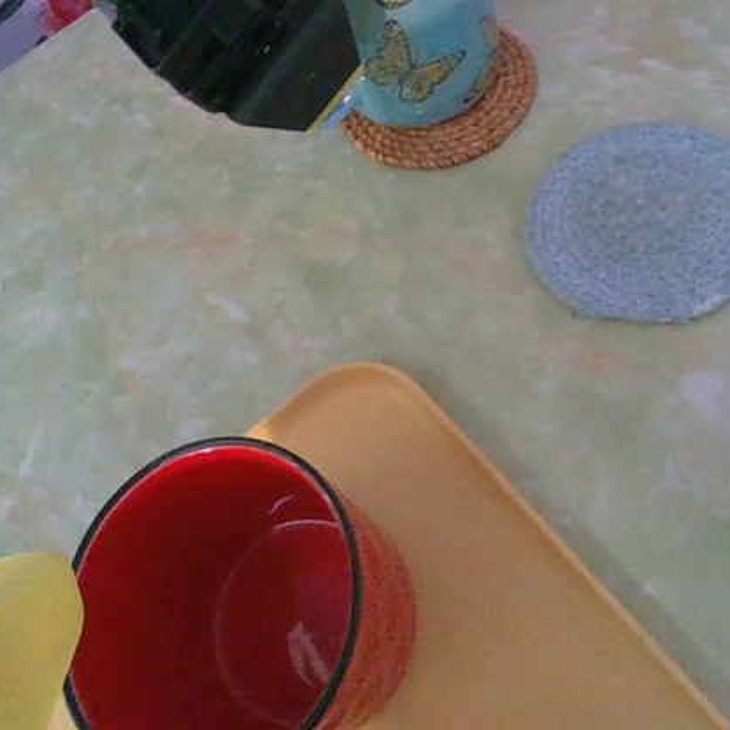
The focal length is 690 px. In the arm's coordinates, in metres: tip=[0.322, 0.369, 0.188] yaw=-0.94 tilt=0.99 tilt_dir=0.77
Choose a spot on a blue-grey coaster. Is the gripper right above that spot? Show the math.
Blue-grey coaster: pixel (653, 220)
Going straight down, the gripper lands at: (524, 662)
Offset right in the picture ≈ 0.075 m
Offset up in the picture ≈ 0.171 m
Picture right, in the arm's axes = (cos(yaw), sin(yaw)) = (cos(-0.94), sin(-0.94)) = (0.590, -0.808)
Picture up, in the arm's axes = (-sin(yaw), cos(yaw)) = (0.808, 0.590)
Move = offset right × picture right + offset up × picture up = 0.075 × (0.590, -0.808) + 0.171 × (0.808, 0.590) = (0.182, 0.040) m
Target = tip + move = (0.322, 0.369) + (0.182, 0.040) = (0.504, 0.409) m
Distance to move = √(0.182² + 0.040²) = 0.186 m
Lined up (within 0.02 m)? 0.186 ≥ 0.02, so no
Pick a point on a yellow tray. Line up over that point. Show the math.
Yellow tray: pixel (522, 572)
Going straight down, the gripper lands at: (524, 662)
Offset right in the picture ≈ 0.001 m
Offset up in the picture ≈ 0.029 m
Picture right, in the arm's axes = (cos(yaw), sin(yaw)) = (cos(-0.94), sin(-0.94)) = (0.590, -0.808)
Picture up, in the arm's axes = (-sin(yaw), cos(yaw)) = (0.808, 0.590)
Move = offset right × picture right + offset up × picture up = 0.001 × (0.590, -0.808) + 0.029 × (0.808, 0.590) = (0.024, 0.016) m
Target = tip + move = (0.322, 0.369) + (0.024, 0.016) = (0.346, 0.385) m
Distance to move = √(0.024² + 0.016²) = 0.029 m
Lined up before moving (within 0.02 m)? 0.029 ≥ 0.02, so no
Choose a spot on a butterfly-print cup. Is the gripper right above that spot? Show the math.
Butterfly-print cup: pixel (407, 2)
Going straight down, the gripper lands at: (524, 662)
Offset right in the picture ≈ -0.014 m
Offset up in the picture ≈ 0.238 m
Picture right, in the arm's axes = (cos(yaw), sin(yaw)) = (cos(-0.94), sin(-0.94)) = (0.590, -0.808)
Picture up, in the arm's axes = (-sin(yaw), cos(yaw)) = (0.808, 0.590)
Move = offset right × picture right + offset up × picture up = -0.014 × (0.590, -0.808) + 0.238 × (0.808, 0.590) = (0.184, 0.152) m
Target = tip + move = (0.322, 0.369) + (0.184, 0.152) = (0.506, 0.521) m
Distance to move = √(0.184² + 0.152²) = 0.239 m
Lined up (within 0.02 m)? 0.239 ≥ 0.02, so no
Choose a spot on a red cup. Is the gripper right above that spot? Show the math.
Red cup: pixel (232, 599)
Going straight down, the gripper lands at: (524, 662)
Offset right in the picture ≈ -0.107 m
Offset up in the picture ≈ 0.025 m
Picture right, in the arm's axes = (cos(yaw), sin(yaw)) = (cos(-0.94), sin(-0.94)) = (0.590, -0.808)
Picture up, in the arm's axes = (-sin(yaw), cos(yaw)) = (0.808, 0.590)
Move = offset right × picture right + offset up × picture up = -0.107 × (0.590, -0.808) + 0.025 × (0.808, 0.590) = (-0.043, 0.101) m
Target = tip + move = (0.322, 0.369) + (-0.043, 0.101) = (0.279, 0.470) m
Distance to move = √((-0.043)² + 0.101²) = 0.110 m
Lined up (within 0.02 m)? 0.110 ≥ 0.02, so no
